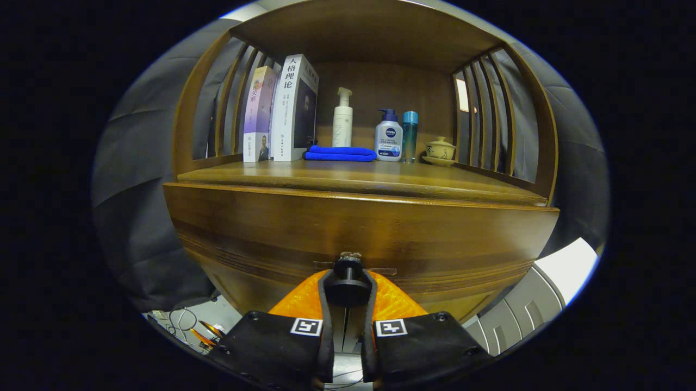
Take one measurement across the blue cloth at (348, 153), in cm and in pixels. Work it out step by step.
Real span ≈ 13.3 cm
Opposite edges: (306, 152), (376, 154)
Span in the image = √((376 - 306)² + (154 - 152)²) = 70 px
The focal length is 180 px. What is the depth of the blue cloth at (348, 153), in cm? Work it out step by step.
Depth = focal length × real span / span in the image = 180 × 13.3 / 70 = 34.2 cm
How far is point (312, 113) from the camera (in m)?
0.38
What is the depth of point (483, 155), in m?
0.30
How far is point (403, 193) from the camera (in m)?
0.15
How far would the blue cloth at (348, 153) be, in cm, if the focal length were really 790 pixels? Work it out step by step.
Depth = focal length × real span / span in the image = 790 × 13.3 / 70 = 150.1 cm
